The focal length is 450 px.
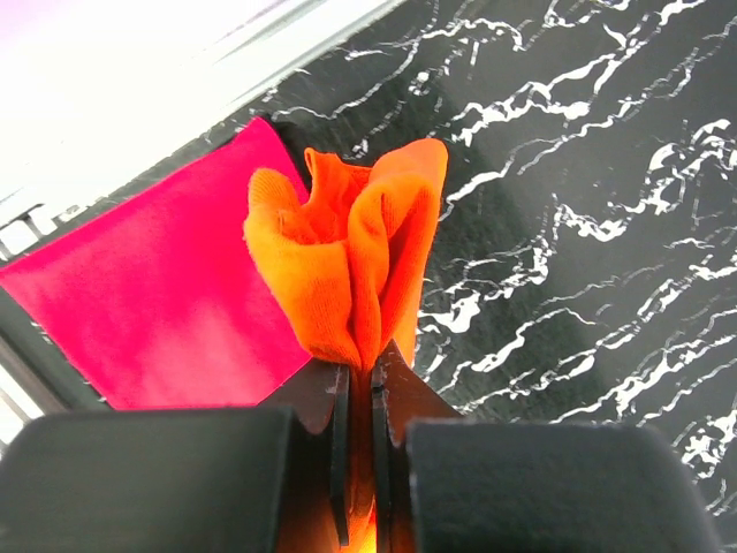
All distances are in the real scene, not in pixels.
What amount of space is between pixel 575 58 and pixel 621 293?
20.6 cm

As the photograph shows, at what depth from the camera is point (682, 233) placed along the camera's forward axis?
15.76 inches

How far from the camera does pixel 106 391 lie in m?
0.338

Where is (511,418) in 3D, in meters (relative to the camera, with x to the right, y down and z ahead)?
(0.131, 0.128, 0.413)

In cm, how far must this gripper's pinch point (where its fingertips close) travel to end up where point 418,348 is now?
24.8

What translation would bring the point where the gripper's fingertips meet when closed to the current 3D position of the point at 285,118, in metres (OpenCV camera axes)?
(-0.063, -0.144, 0.193)

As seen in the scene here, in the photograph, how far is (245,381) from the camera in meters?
0.343

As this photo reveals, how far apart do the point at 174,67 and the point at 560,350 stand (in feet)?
1.298

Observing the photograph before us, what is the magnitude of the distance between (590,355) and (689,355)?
10.3 centimetres

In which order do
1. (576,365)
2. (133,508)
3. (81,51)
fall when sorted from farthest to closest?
(576,365) > (81,51) > (133,508)

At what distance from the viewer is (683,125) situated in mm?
382

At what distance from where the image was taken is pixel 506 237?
381 millimetres

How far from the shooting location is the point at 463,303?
1.273ft

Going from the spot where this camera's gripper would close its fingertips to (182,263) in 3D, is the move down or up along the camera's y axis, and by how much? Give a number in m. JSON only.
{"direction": "up", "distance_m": 0.032}

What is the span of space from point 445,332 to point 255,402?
16.8cm

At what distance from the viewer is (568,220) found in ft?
1.263

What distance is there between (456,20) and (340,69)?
0.099 metres

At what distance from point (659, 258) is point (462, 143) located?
212mm

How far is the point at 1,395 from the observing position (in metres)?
0.352

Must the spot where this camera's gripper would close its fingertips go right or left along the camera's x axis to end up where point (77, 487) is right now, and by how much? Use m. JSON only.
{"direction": "left", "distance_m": 0.019}

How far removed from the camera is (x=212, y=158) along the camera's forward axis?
313mm

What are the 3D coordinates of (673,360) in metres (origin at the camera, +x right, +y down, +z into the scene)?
(0.288, 0.075, 0.423)

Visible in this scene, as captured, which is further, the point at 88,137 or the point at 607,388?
the point at 607,388

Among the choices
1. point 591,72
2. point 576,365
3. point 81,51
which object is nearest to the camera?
point 81,51

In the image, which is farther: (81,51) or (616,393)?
(616,393)

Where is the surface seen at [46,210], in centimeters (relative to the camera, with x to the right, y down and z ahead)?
(-24.8, -5.4, 34.0)

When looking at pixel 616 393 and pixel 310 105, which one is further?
pixel 616 393
